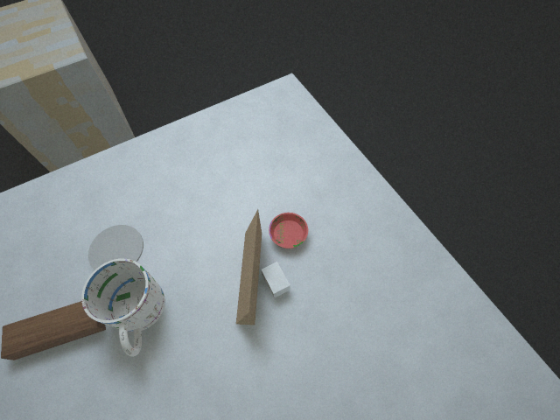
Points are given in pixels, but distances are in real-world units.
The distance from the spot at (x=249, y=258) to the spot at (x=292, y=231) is 11.0 cm.
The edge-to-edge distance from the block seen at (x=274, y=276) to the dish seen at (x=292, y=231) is 2.8 cm.
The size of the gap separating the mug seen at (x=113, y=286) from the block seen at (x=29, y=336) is 1.0 cm.
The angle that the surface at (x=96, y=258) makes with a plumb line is 90°.
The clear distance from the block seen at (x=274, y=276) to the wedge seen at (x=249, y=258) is 0.5 cm.
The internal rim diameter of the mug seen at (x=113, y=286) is 8.1 cm.
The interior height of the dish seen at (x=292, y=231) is 1.4 cm.
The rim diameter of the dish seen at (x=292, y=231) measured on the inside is 6.1 cm.
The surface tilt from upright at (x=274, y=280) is 89°.
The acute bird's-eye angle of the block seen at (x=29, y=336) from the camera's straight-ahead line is 73°.
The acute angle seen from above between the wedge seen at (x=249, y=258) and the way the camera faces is 5°.
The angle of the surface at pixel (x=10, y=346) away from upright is 90°.
